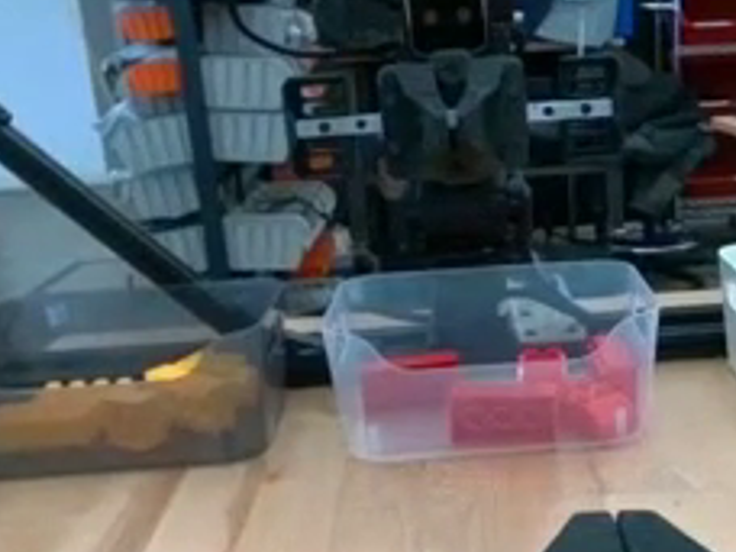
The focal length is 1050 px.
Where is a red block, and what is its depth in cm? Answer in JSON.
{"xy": [498, 414], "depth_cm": 56.8}
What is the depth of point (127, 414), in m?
0.586
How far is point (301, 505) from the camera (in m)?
0.539
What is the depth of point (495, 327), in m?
0.707
